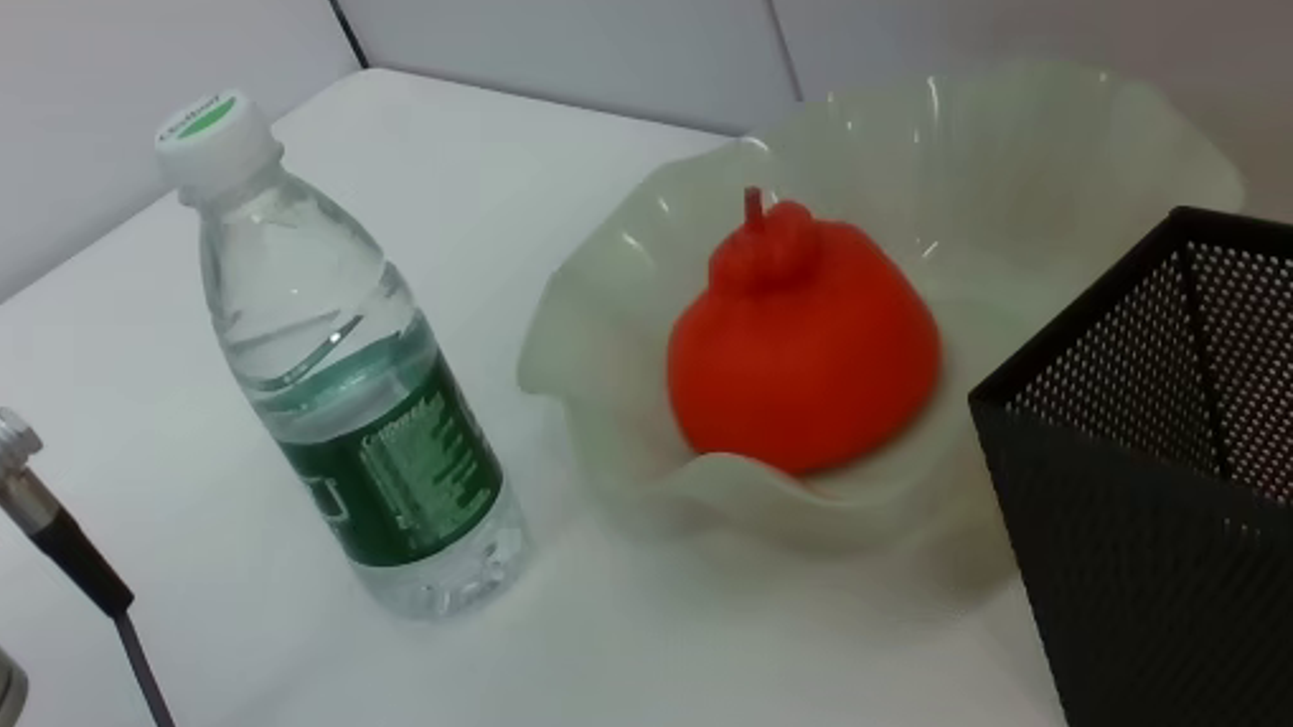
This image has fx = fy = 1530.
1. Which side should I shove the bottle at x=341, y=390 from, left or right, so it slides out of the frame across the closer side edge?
Right.
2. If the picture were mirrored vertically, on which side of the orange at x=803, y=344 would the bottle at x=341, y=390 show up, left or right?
Left.
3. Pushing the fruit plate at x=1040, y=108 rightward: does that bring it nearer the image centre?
No.
